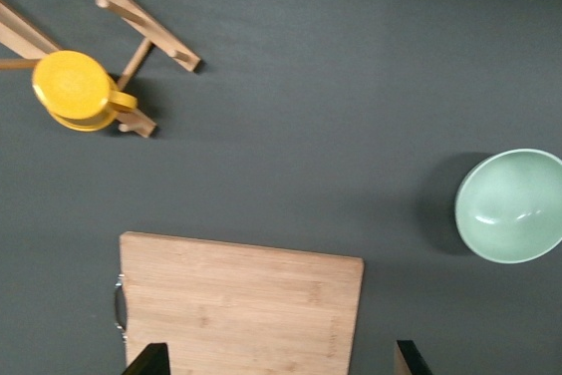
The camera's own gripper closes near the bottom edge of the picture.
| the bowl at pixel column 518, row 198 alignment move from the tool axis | 10.7 inches to the right, 2.4 inches up |
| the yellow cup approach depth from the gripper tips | 9.3 inches |
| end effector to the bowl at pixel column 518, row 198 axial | 12.6 inches |
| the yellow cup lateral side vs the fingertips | Left |
